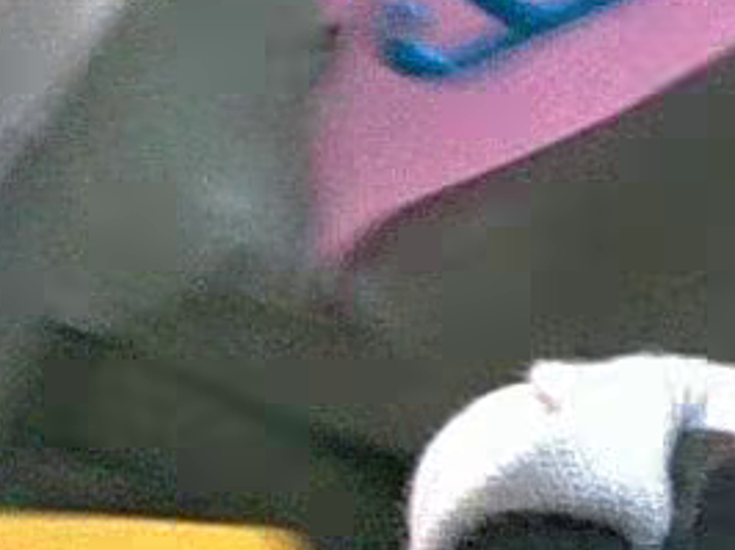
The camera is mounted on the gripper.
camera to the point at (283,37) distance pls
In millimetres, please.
~970 mm
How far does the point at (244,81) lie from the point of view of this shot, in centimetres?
~91.9 cm
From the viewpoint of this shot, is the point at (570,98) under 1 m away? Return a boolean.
true
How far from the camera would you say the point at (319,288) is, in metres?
~0.829 m
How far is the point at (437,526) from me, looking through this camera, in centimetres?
~7.9 cm
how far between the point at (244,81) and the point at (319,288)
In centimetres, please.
~19.2 cm
